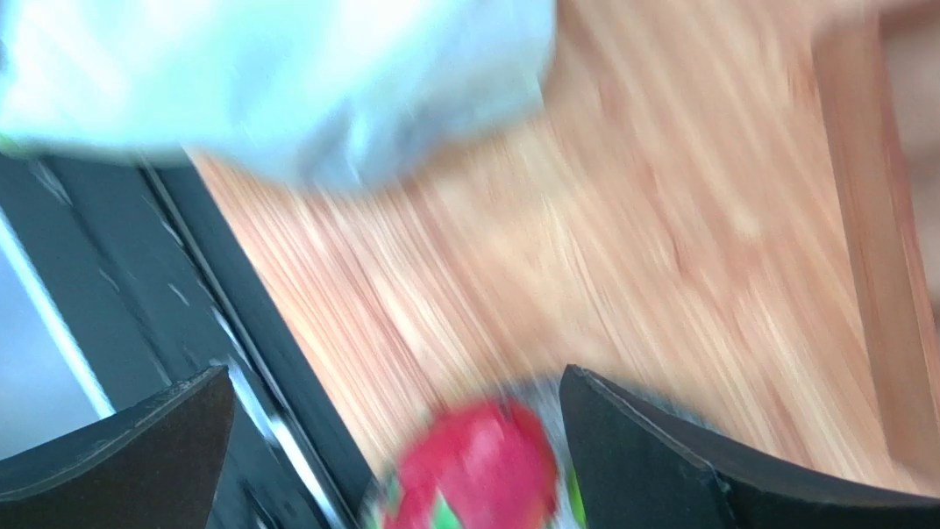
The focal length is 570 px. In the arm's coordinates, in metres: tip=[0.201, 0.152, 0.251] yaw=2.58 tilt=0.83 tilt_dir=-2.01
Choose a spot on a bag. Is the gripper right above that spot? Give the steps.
Bag: at (318, 89)
Spot straight below the gripper: (449, 317)
Gap right in the picture ≈ -0.055 m
Gap up in the picture ≈ 0.117 m
Picture right, in the arm's axes = (cos(yaw), sin(yaw)) = (cos(2.58), sin(2.58)) = (-0.846, 0.533)
Picture up, in the arm's axes = (-sin(yaw), cos(yaw)) = (-0.533, -0.846)
Move = gap right × picture right + gap up × picture up = -0.055 × (-0.846, 0.533) + 0.117 × (-0.533, -0.846) = (-0.016, -0.128) m
Target = tip + move = (0.201, 0.152) + (-0.016, -0.128) = (0.185, 0.024) m
Distance to move = √((-0.016)² + (-0.128)²) = 0.129 m
Lined up (within 0.02 m)? 0.129 ≥ 0.02, so no
